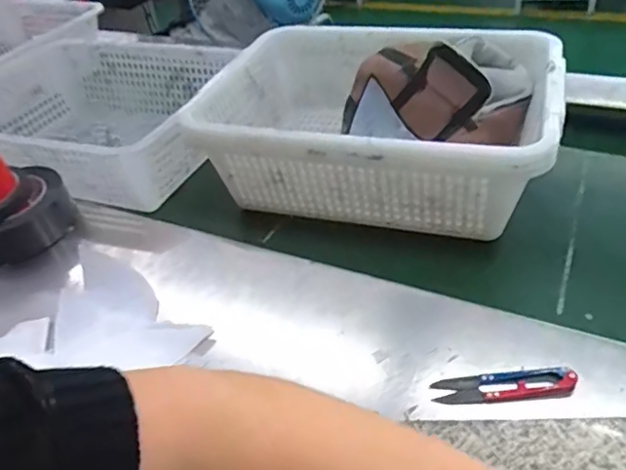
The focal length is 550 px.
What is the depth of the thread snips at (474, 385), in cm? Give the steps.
Endpoints: (430, 388), (578, 376)
Actual size ≈ 11.2 cm
Size in pixels = √((578 − 430)² + (388 − 376)²) = 148 px
Depth = focal length × actual size ÷ size in pixels = 550 × 11.2 ÷ 148 = 41.6 cm
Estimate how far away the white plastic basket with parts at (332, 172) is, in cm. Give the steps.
Endpoints: (178, 118), (561, 130)
Actual size ≈ 46.8 cm
Size in pixels = √((561 − 178)² + (130 − 118)²) = 383 px
Depth = focal length × actual size ÷ size in pixels = 550 × 46.8 ÷ 383 = 67.2 cm
